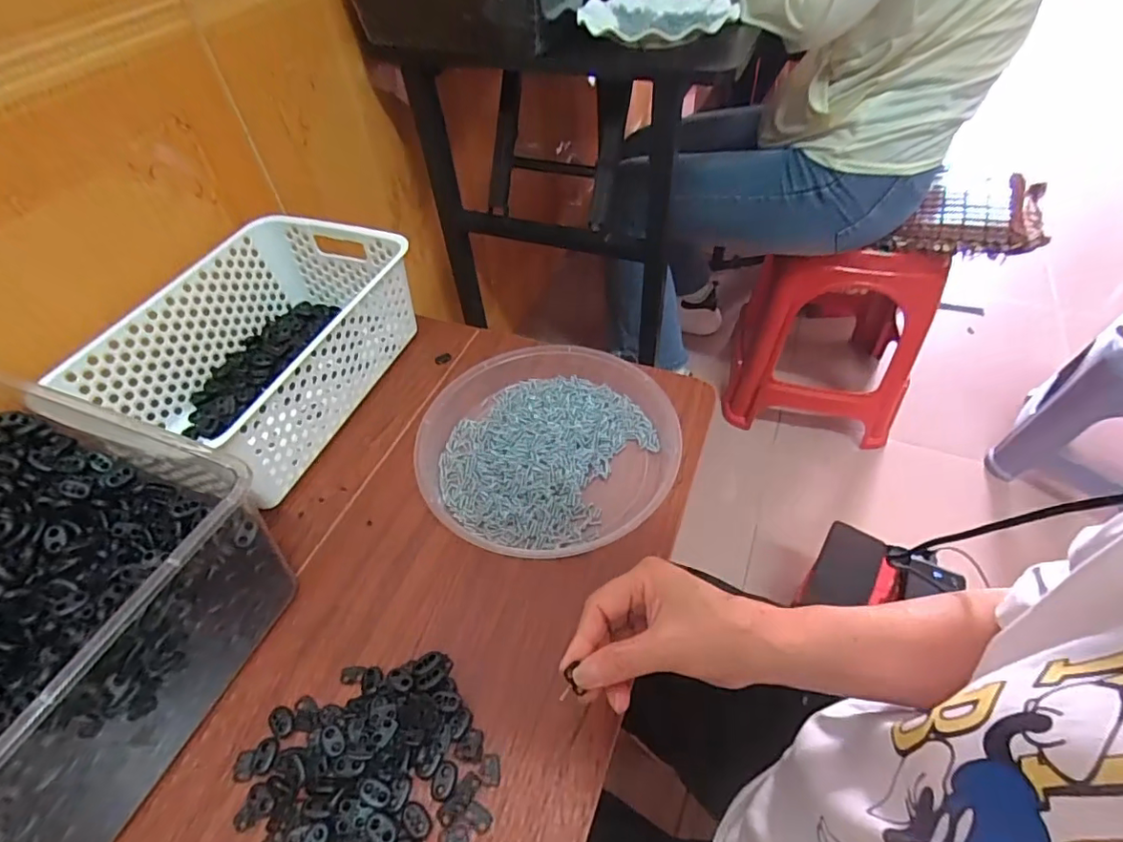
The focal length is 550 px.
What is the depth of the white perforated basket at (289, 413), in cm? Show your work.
Edge pixels: (40, 383), (407, 241)
Physical size: about 40.2 cm
Size in pixels = sqrt((407 - 40)^2 + (383 - 241)^2) = 394 px
Depth = focal length * physical size / size in pixels = 550 * 40.2 / 394 = 56.1 cm
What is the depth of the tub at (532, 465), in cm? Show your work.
Edge pixels: (413, 452), (682, 452)
Physical size: about 25.1 cm
Size in pixels = 682 - 413 = 269 px
Depth = focal length * physical size / size in pixels = 550 * 25.1 / 269 = 51.3 cm
